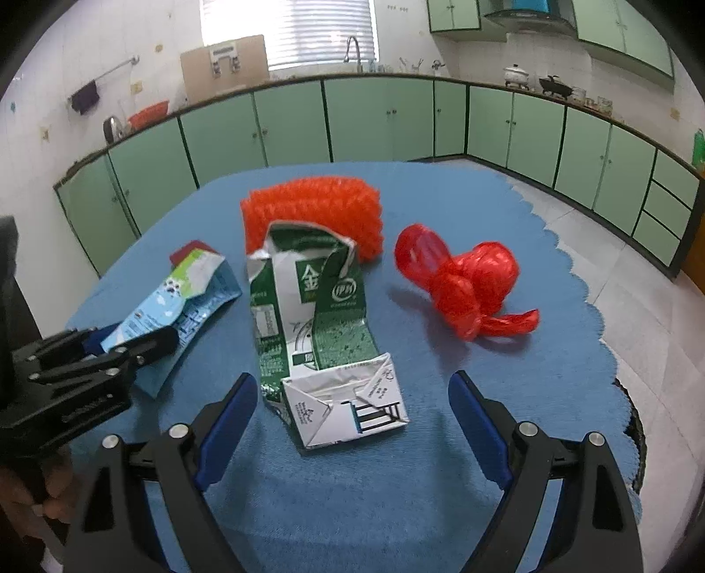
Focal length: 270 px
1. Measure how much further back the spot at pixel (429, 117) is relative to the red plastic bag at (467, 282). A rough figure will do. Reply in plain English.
By about 1598 mm.
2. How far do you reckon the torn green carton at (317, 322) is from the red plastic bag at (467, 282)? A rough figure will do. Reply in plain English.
The distance is about 87 mm.
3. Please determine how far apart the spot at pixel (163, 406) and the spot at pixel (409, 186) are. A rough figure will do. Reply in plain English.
Around 355 mm.
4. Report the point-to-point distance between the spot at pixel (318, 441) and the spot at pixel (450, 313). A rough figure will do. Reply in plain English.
Straight line: 95 mm.
